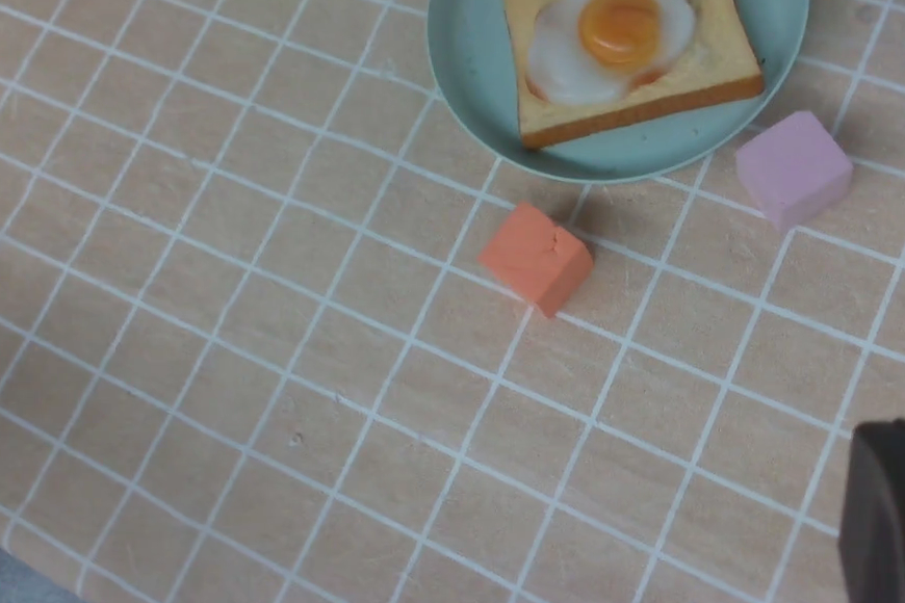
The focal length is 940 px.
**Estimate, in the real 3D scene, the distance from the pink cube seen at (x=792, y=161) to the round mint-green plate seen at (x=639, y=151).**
About 0.081m

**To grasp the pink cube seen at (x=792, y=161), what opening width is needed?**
About 0.042m

